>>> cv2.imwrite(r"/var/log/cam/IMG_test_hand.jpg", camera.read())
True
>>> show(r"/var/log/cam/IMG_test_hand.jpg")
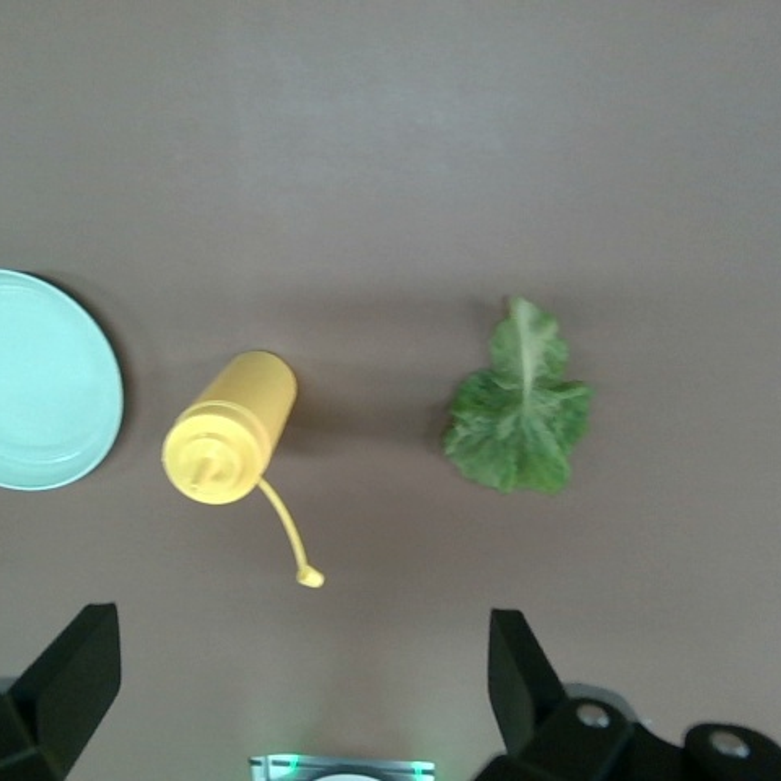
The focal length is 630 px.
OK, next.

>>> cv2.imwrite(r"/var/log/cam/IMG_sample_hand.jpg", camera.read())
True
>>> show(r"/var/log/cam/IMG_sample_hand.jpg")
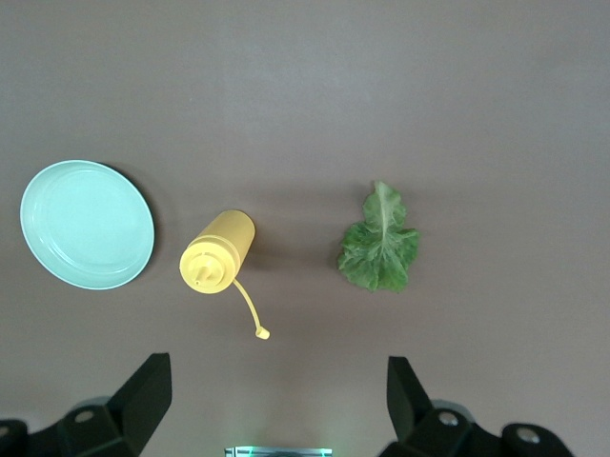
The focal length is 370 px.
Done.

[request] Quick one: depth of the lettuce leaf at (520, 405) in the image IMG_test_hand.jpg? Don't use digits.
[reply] twenty inches
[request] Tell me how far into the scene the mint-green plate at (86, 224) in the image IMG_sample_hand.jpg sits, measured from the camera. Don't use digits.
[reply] twenty-two inches
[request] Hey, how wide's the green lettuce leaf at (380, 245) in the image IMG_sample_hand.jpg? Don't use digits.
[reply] four inches
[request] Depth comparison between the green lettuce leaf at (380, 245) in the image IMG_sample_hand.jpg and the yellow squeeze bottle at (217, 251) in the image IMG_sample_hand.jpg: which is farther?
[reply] the green lettuce leaf
